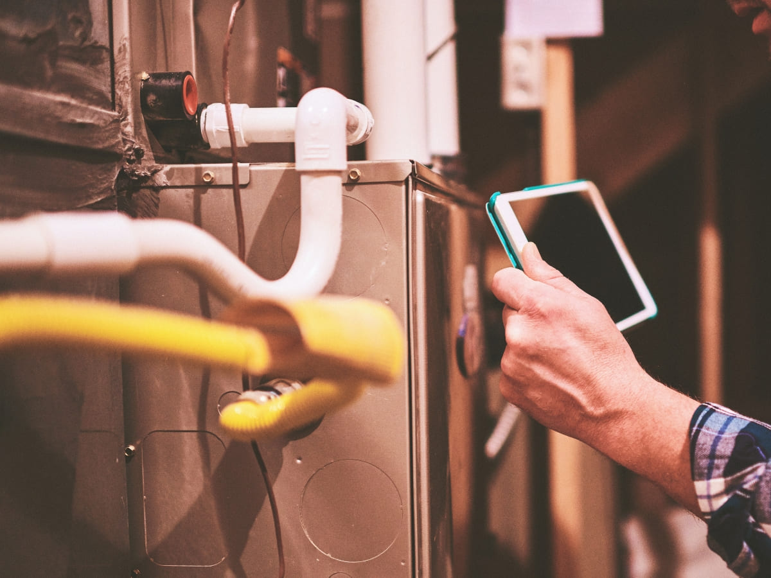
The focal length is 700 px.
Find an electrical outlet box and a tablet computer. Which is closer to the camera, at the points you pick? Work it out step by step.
Electrical outlet box: pixel (523, 73), depth: about 106.8 cm
Tablet computer: pixel (574, 243), depth: about 70.5 cm
Depths: 70.5 < 106.8
Closer: tablet computer
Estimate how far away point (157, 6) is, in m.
0.610
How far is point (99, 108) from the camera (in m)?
0.559
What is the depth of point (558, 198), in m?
0.697
